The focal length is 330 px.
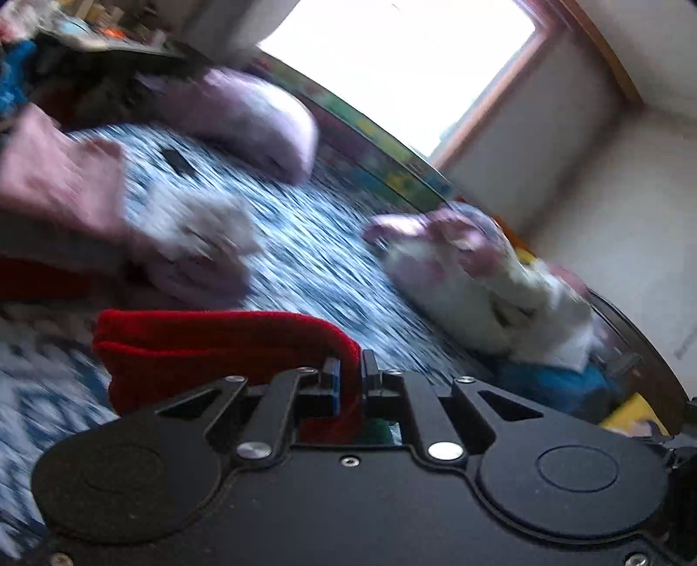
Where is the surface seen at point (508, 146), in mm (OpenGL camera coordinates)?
(958, 802, -1669)

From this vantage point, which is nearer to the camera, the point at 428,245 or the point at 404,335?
the point at 404,335

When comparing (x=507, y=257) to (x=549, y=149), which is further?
(x=549, y=149)

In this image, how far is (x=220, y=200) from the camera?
1.594 feet

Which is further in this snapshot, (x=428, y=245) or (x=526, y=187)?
(x=526, y=187)

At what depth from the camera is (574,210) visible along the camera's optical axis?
5.487 ft

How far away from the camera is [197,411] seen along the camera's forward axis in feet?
0.254

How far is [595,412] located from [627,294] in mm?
719

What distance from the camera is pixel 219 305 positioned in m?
0.476

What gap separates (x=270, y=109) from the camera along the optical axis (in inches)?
43.95

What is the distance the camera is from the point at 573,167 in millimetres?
1718

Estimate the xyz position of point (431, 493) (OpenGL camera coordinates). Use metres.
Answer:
(0.015, -0.039, -0.048)

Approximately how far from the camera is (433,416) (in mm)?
72

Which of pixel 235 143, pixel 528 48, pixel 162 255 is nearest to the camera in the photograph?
pixel 162 255

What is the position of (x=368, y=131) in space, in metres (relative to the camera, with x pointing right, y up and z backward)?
(0.102, 0.801, -1.623)

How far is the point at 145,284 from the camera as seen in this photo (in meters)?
0.387

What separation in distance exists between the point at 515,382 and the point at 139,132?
1.543 meters

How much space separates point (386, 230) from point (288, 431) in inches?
50.14

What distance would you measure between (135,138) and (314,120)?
0.909m

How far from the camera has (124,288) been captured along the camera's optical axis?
380mm

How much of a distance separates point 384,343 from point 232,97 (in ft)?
3.450

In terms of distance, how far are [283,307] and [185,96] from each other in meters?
1.008

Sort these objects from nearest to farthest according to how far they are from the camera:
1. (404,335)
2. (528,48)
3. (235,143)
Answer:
(404,335) → (235,143) → (528,48)
